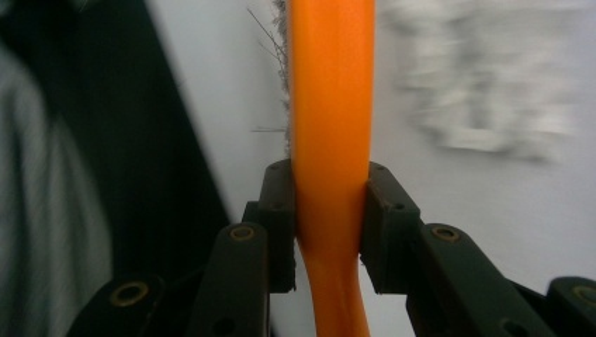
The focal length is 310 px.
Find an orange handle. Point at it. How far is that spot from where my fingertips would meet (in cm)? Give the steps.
Where the fingertips would meet: pixel (321, 186), depth ≈ 11.2 cm
Orange handle: pixel (332, 24), depth ≈ 7.7 cm
Ahead = object depth - fingertip depth = 7.7 - 11.2 = -3.5 cm
Right of the fingertips ≈ 0.0 cm
Down from the fingertips ≈ -4.3 cm
Distance = √(ahead² + right² + down²) = √((-3.5)² + 0.0² + (-4.3)²) = 5.5 cm
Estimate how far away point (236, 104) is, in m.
0.215
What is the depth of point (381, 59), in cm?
20.4
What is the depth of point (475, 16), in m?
0.196
